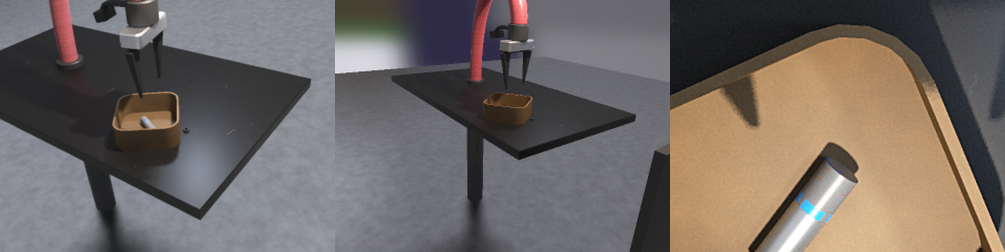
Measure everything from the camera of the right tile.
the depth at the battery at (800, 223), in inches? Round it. 10 inches.
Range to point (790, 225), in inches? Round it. 10 inches.
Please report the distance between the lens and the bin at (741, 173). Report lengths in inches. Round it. 10 inches.
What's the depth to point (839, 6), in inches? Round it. 10 inches.
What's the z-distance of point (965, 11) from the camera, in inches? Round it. 10 inches.
